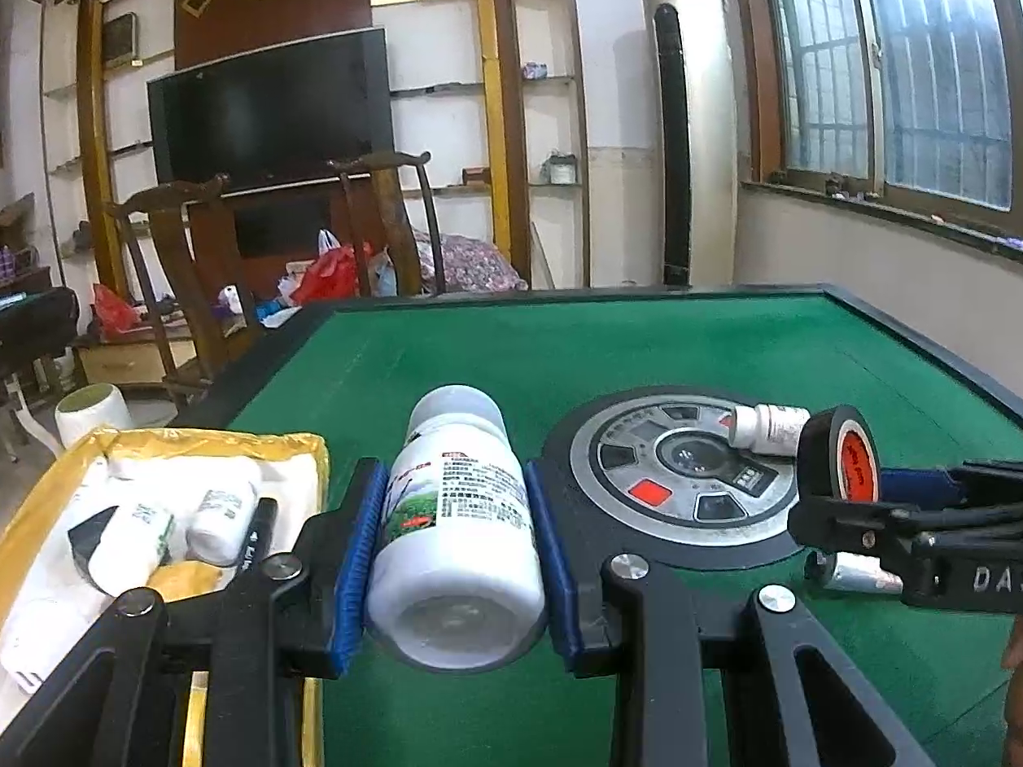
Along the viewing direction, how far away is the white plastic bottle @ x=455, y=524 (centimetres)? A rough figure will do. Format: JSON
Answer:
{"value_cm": 8}
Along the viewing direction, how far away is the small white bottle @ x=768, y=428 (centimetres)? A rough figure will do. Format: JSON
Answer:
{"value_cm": 30}
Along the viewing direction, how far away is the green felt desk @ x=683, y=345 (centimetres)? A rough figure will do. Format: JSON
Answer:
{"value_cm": 52}
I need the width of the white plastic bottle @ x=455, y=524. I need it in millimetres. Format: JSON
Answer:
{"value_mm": 28}
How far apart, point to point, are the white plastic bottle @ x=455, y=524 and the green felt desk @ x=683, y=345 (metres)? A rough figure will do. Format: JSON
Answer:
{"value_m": 0.51}
